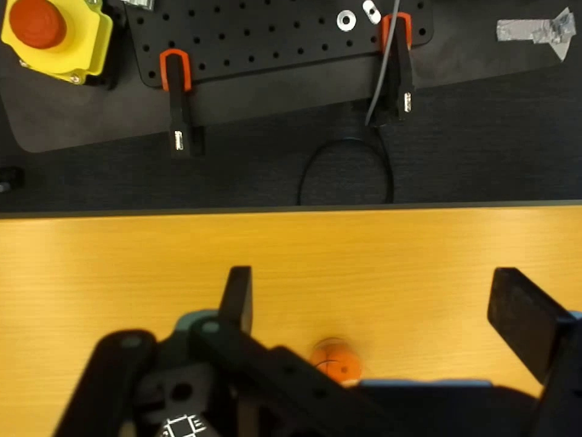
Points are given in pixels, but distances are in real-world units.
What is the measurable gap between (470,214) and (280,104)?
22.5 centimetres

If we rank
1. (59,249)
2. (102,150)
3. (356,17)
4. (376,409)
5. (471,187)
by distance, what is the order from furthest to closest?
(471,187) → (102,150) → (356,17) → (59,249) → (376,409)

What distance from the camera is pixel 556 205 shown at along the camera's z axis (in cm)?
44.6

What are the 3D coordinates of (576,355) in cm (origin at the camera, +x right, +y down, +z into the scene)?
(6.2, 3.0, 9.6)

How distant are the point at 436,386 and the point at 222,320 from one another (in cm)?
5.5

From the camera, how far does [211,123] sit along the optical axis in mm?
476

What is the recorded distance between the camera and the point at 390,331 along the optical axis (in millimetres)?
465

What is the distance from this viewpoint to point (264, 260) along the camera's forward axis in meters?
0.436

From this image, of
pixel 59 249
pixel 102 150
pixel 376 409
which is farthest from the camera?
pixel 102 150

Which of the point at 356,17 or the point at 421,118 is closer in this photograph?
the point at 356,17

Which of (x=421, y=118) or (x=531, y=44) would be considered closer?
(x=531, y=44)

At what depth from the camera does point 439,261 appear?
44.9 cm

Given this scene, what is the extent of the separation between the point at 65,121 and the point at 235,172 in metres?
0.867

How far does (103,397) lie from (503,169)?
1.508 m

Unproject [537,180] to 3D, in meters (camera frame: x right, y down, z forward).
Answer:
(0.784, -0.121, 1.421)

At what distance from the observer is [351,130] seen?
1.351 meters

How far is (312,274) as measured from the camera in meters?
0.443

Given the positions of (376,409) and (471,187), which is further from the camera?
(471,187)

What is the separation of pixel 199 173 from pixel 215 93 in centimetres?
90.0

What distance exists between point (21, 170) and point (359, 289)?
1.236 m

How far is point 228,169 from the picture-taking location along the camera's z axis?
1.351 m

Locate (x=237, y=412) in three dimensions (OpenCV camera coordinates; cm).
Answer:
(-1.2, 4.3, 9.8)

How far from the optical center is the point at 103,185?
1.337 m
